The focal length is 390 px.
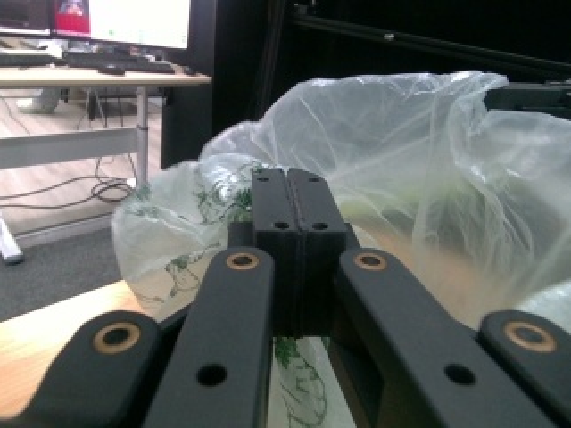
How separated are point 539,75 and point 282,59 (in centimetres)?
89.6

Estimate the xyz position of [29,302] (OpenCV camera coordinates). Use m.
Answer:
(-0.924, 0.318, 1.327)

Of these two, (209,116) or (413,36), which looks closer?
(413,36)

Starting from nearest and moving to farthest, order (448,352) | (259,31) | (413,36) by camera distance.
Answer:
(448,352) → (413,36) → (259,31)

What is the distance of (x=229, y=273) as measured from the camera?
0.073 m

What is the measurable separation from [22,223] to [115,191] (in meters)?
0.535

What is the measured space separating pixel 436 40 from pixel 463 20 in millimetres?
85

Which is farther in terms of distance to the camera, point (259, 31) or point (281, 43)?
point (259, 31)

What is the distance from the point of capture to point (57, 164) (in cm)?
234.9

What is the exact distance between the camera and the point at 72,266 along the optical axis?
1.543 metres

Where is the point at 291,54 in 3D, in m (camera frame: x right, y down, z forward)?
(0.023, -0.651, 1.573)

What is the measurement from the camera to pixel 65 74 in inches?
53.86

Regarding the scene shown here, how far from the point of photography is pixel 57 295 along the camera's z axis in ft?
4.537

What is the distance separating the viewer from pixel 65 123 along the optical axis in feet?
9.463

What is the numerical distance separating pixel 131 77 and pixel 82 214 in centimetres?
79.2

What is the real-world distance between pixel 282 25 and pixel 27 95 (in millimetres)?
2801

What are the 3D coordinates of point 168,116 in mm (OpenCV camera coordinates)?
(-659, -547, 2128)

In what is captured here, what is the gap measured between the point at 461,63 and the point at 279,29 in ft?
2.287

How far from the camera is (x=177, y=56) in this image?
1917 millimetres

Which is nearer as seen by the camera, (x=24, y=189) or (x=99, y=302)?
(x=99, y=302)

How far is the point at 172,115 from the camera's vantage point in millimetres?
2091

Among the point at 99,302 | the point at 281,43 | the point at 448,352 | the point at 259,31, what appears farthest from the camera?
the point at 259,31

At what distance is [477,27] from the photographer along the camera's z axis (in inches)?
44.27
